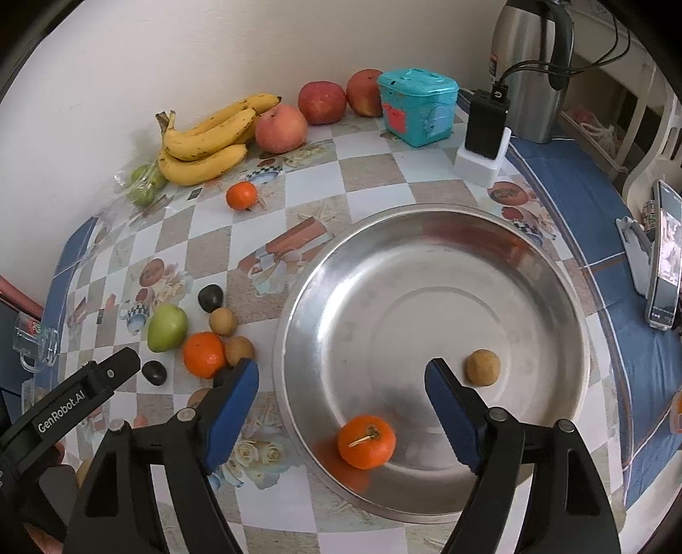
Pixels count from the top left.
Input: How far is pixel 184,489 from me, looking through this camera, in centimeters? Answer in JSON.
Output: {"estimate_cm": 4.1}
Input: How far back from the lens is the steel bowl at 426,277, in centimeters? Answer in JSON.
Output: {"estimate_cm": 21.0}
Input: Distance, the tangerine at 241,195 to the teal box at 418,106, in centimeters? Answer in JSON.
Output: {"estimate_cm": 22.1}
Input: I'm trying to figure out if the teal box at 418,106 or the small brown fruit at 482,367 is closer to the camera. Which? Answer in JSON.
Output: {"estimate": "small brown fruit"}
Input: Tell me which of pixel 254,507 and the tangerine at 241,195 is more distant from the lens. Answer in JSON.
Output: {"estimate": "tangerine at 241,195"}
Input: Please tell me the depth of pixel 354,178 as seen from the camera. (Unit: centimeters) Answer in JSON.
Output: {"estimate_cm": 27.1}
Input: What is the depth value of pixel 178,399, in centimeters? Answer in JSON.
Output: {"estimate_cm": 20.5}
Input: I'd like the distance from the camera to pixel 134,212. (Unit: centimeters) Answer in JSON.
Output: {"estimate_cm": 36.3}
